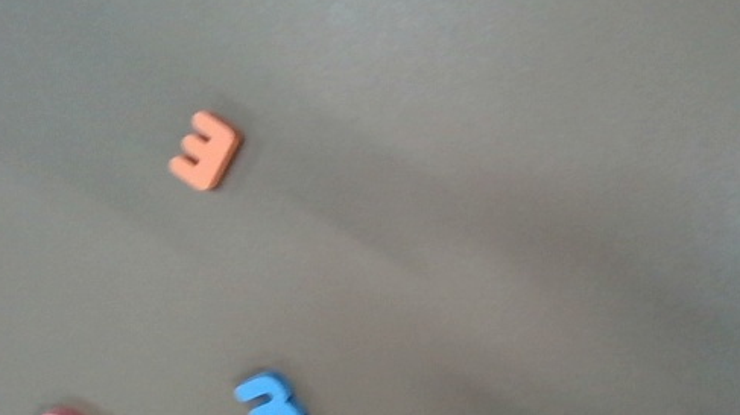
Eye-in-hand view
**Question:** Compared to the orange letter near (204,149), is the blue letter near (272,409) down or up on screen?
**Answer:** down

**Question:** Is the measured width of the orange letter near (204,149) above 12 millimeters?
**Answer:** yes

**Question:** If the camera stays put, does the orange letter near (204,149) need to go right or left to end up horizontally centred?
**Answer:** right

